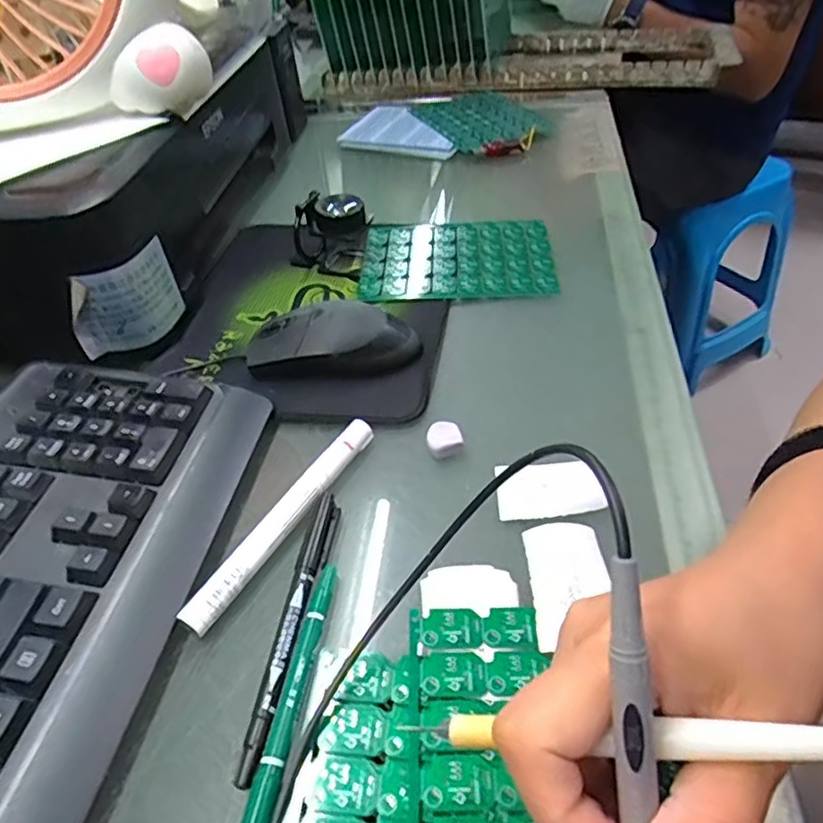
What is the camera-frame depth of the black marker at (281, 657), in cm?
29.3
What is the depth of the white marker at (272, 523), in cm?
33.3
